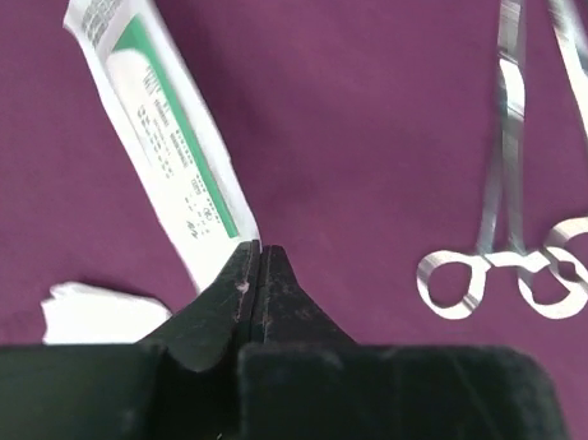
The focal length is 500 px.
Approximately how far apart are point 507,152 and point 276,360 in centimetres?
17.2

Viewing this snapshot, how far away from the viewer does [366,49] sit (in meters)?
0.176

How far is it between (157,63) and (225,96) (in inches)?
1.21

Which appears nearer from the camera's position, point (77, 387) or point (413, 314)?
point (77, 387)

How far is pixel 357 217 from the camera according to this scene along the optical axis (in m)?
0.202

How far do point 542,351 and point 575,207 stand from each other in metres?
0.065

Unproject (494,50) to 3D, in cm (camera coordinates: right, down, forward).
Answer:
(6.9, -5.8, 16.9)

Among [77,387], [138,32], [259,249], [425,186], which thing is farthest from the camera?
[425,186]

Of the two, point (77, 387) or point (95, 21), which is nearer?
point (77, 387)

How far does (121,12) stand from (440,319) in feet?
0.572

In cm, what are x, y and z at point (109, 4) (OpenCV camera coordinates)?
(-6.7, -7.8, 17.6)

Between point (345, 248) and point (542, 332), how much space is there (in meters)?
0.088

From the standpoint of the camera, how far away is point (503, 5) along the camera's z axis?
0.537ft

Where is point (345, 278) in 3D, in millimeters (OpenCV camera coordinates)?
(22, 25, 214)

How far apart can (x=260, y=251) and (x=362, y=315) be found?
3.82 inches

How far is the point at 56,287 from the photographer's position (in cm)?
23.9

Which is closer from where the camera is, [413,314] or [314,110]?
[314,110]

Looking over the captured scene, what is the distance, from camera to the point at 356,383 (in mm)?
33

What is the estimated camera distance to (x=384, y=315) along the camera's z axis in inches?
8.56

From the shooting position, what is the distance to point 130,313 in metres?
0.233

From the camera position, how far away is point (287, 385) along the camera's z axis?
0.107 ft

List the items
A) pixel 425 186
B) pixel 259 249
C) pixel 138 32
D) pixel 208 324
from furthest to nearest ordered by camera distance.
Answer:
pixel 425 186, pixel 138 32, pixel 259 249, pixel 208 324

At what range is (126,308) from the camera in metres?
0.232
